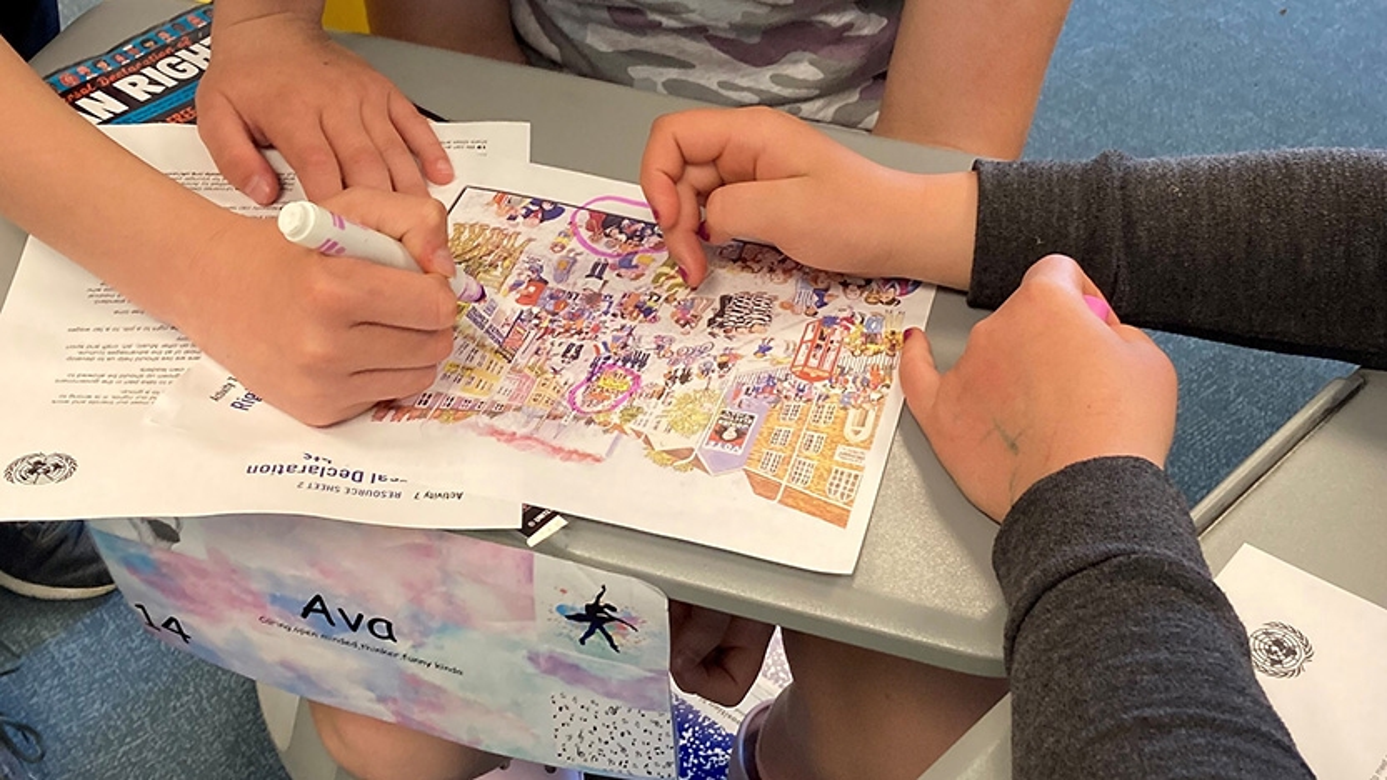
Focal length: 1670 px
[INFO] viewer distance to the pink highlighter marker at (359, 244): 73.3 cm
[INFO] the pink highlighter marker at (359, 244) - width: 1.3 cm
